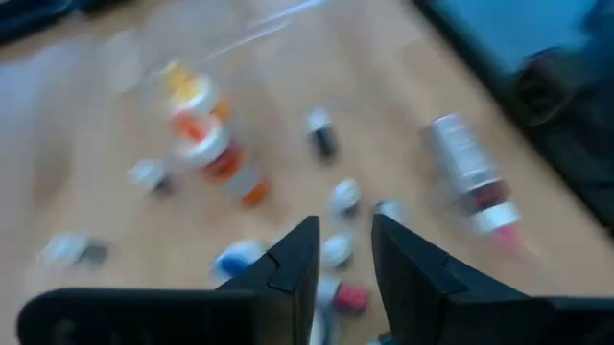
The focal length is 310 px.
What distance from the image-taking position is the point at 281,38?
377mm

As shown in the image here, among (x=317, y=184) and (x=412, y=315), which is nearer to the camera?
(x=412, y=315)

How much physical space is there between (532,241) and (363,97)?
7.66 inches

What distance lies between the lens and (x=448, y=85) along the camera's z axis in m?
0.31

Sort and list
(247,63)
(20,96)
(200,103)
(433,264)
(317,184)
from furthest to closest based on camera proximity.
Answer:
(20,96) > (247,63) > (317,184) > (200,103) > (433,264)

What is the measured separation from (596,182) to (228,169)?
11.20 inches

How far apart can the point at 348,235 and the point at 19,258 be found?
32.8 centimetres

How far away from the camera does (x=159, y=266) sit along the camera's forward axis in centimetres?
27.9

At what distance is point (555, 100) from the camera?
0.23 m

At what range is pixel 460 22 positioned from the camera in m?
0.34

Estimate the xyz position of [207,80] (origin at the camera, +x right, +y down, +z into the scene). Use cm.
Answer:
(-12.1, -11.4, 36.8)

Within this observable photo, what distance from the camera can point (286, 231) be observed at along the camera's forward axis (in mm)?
273

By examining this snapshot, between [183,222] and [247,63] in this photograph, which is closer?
[183,222]

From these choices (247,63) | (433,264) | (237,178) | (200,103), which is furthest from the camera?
(247,63)

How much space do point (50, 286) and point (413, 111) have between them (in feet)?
1.26

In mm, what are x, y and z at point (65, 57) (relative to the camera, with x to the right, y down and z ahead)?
(-348, -170, 439)

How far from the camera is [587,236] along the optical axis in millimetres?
232

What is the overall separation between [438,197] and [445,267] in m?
0.21

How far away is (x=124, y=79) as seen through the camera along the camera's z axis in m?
0.40

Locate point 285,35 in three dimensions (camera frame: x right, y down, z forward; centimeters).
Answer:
(-3.0, -17.1, 37.8)

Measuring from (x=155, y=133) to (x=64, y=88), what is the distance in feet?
0.59

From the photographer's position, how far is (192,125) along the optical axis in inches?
8.20
